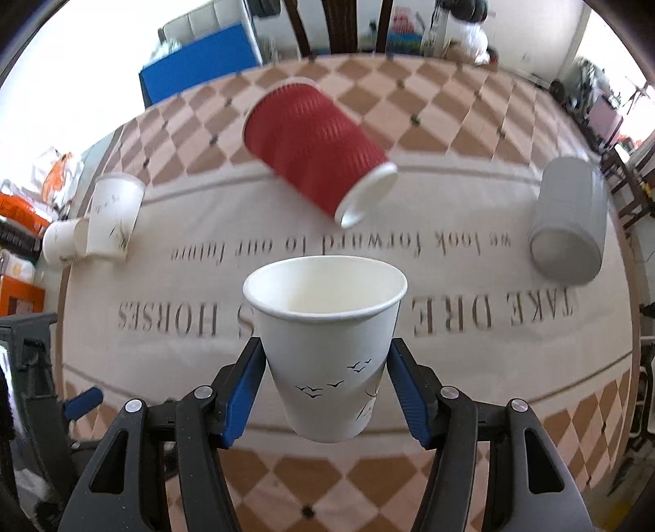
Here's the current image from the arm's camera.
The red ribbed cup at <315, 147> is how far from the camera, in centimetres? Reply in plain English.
Its depth is about 15.6 cm.
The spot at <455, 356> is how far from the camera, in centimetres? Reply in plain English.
Its depth is about 17.3 cm.
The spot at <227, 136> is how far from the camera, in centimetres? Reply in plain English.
Its depth is about 25.9 cm.
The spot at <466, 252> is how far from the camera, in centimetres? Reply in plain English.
Its depth is about 19.3 cm.
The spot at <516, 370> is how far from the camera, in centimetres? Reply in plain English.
Its depth is about 16.1 cm.
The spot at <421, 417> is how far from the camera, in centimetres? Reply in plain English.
Its depth is about 6.7 cm.
